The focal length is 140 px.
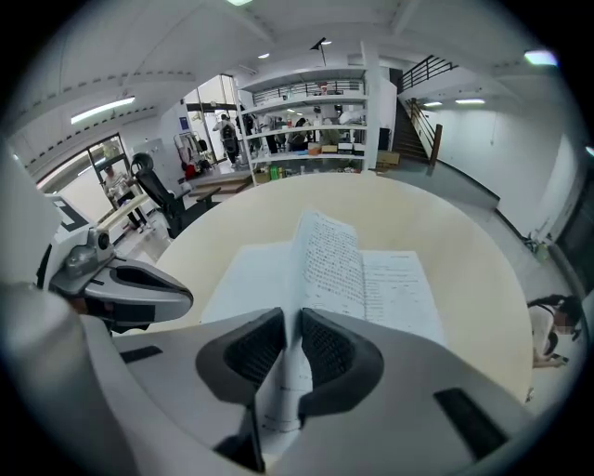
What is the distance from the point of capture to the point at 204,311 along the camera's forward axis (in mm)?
192

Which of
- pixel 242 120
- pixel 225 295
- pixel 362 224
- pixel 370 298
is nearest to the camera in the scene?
pixel 370 298

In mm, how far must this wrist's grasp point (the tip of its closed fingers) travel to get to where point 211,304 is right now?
169

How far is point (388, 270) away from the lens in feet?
0.650

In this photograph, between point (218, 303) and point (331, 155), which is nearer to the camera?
point (218, 303)

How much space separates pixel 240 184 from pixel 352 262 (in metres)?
3.235

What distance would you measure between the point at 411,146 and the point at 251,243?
19.219ft

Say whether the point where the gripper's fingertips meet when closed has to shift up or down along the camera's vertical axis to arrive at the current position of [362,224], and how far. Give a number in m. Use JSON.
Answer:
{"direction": "up", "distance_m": 0.092}

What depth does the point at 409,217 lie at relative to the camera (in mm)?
307

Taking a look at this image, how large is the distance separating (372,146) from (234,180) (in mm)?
2875

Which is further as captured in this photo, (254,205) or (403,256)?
(254,205)

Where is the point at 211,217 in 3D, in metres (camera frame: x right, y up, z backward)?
(-0.278, 0.082, -0.427)

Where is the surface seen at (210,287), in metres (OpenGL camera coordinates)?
(-0.152, -0.084, -0.226)

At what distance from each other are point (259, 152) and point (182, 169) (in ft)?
10.766

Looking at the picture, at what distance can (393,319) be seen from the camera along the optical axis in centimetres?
14.3

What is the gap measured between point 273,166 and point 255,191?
2.199 m

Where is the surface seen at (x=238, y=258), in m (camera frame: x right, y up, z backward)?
(-0.111, -0.035, -0.270)

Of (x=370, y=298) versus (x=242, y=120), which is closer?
(x=370, y=298)

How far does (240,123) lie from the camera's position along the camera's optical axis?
1804mm

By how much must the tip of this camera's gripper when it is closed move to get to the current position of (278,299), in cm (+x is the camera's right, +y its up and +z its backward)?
(-1.5, -3.2, -8.9)

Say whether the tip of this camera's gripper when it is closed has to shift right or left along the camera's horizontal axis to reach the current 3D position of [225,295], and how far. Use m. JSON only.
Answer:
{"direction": "left", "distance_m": 0.106}

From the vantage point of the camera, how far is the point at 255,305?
0.193 meters

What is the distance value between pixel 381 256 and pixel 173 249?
1.669 ft

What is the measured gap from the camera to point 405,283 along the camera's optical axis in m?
0.177

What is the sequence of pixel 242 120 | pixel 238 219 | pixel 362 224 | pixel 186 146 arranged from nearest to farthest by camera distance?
pixel 362 224, pixel 238 219, pixel 242 120, pixel 186 146

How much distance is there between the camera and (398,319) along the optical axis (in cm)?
14.2

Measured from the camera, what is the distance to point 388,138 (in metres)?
2.791
